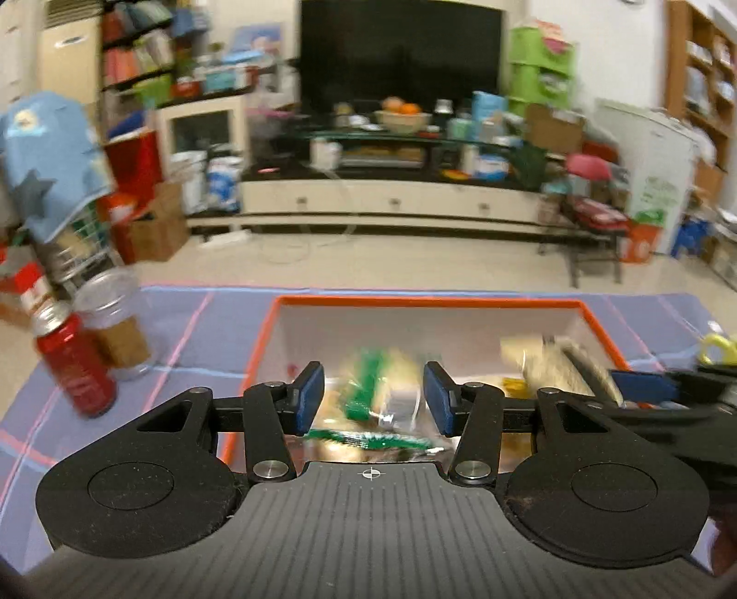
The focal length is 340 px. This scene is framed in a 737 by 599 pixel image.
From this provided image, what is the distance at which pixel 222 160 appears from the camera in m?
1.425

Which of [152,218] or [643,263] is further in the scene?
[643,263]

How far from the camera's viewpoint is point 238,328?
0.405m

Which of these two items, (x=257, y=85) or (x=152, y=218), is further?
(x=257, y=85)

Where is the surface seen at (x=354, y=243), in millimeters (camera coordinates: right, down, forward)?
(-94, -194, 1473)

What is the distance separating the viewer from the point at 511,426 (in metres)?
0.091

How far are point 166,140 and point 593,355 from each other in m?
1.836

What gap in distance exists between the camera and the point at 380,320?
0.297m

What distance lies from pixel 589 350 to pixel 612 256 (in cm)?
166.4

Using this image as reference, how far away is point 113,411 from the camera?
0.274 metres

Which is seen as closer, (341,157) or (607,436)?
(607,436)

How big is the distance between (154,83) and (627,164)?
2.636m

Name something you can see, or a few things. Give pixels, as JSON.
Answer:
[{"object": "green packet", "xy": [369, 392]}]

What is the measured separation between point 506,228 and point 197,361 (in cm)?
147.2

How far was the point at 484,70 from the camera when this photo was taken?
137.5cm

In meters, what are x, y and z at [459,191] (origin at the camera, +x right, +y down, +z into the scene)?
(0.360, -0.427, 1.435)

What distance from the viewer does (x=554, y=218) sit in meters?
1.368

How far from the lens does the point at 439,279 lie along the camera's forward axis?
1.283 m
